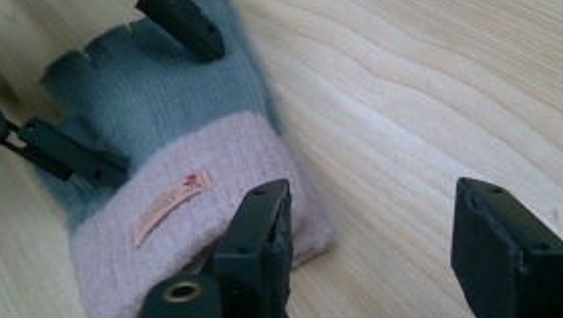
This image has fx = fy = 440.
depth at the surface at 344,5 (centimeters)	22.3
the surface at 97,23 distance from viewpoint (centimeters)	26.5
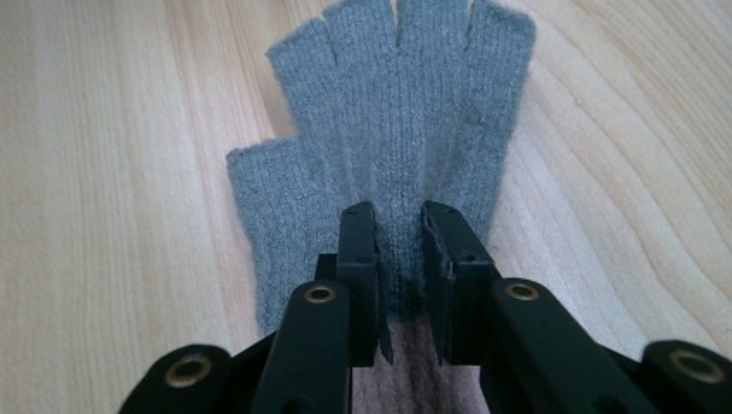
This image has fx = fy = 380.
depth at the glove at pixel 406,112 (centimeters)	10.1
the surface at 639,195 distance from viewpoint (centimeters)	13.5
